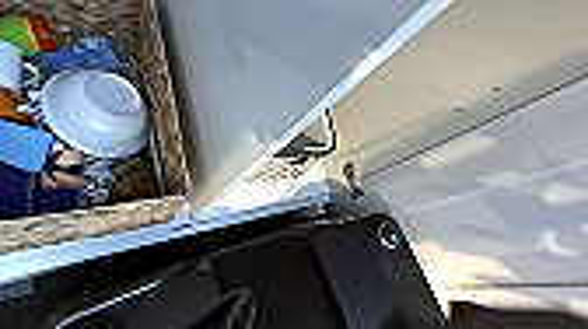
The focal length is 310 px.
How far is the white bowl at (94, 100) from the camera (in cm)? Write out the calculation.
Actual span ≈ 14.4 cm
Edge pixels: (94, 71), (94, 152)
Span in pixels = 152 − 71 = 81 px
Distance from the camera = focal length × actual span / span in pixels = 310 × 14.4 / 81 = 55.1 cm
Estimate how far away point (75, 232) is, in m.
0.501
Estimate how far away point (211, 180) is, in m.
0.534
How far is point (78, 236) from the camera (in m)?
0.530
